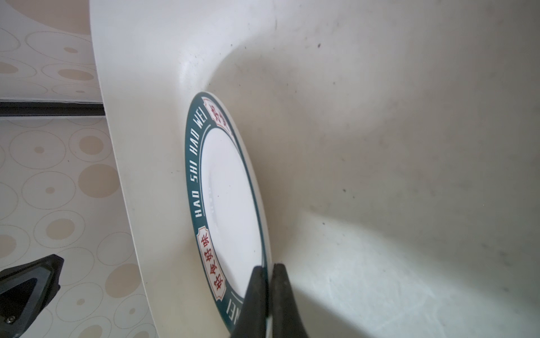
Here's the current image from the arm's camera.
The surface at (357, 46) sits 2.9 in from the camera.
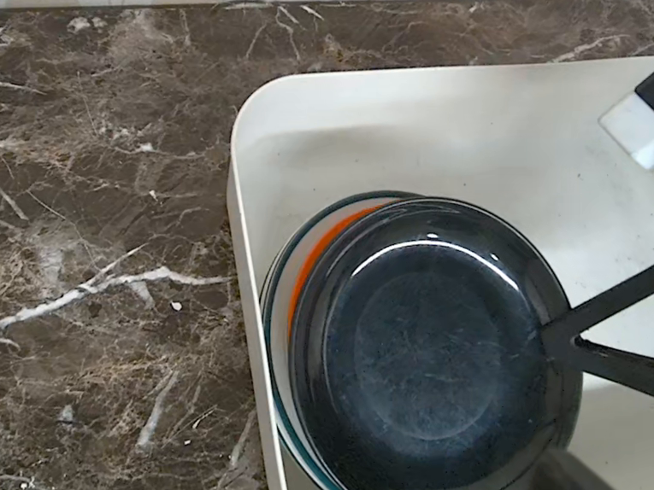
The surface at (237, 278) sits 14.8 in from the camera.
